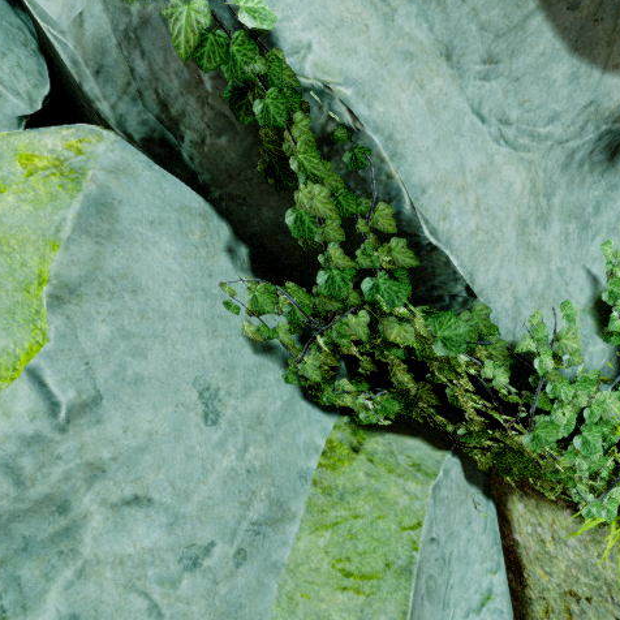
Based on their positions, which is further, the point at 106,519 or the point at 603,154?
the point at 603,154

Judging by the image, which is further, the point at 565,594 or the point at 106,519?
the point at 565,594

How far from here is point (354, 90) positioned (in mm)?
1786

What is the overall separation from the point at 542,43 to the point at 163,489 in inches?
114

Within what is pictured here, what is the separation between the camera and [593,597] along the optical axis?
289 cm

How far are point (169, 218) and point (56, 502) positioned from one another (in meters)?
1.48

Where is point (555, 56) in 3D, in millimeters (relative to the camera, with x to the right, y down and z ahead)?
(1241, -1270, 2286)

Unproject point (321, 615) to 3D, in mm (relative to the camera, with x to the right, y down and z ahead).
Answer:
(60, 1721, 2191)

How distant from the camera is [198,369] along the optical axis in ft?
7.35

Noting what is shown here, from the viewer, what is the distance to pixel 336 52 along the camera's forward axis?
70.1 inches

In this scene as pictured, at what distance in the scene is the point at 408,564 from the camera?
2.37 metres

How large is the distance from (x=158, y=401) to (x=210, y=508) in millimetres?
643

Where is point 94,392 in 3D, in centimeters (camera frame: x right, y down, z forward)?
(-95, 37, 178)

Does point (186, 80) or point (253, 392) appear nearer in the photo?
point (186, 80)

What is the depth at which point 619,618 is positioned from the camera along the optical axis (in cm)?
281

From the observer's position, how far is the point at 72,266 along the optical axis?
71.5 inches

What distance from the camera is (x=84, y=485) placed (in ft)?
5.67

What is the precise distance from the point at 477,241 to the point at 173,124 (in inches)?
65.3

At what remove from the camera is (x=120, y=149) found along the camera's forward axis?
2149mm

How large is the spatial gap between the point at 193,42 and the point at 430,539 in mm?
2864

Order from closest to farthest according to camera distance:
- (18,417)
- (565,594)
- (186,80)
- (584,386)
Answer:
(18,417) → (186,80) → (584,386) → (565,594)

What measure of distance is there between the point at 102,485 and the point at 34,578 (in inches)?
16.7

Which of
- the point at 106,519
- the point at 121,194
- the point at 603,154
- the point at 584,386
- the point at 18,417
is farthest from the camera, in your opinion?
the point at 603,154
